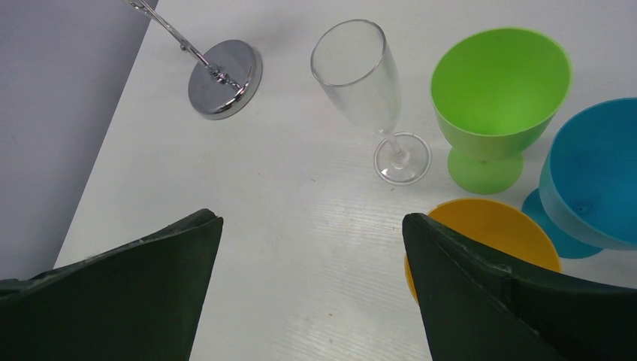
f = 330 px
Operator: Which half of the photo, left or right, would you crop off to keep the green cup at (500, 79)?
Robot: left
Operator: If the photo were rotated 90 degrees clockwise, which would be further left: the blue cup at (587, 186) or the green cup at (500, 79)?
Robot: the blue cup
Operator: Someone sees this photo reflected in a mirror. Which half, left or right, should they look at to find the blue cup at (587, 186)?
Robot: left
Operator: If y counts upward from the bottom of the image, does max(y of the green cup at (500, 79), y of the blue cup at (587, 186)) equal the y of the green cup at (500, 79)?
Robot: yes
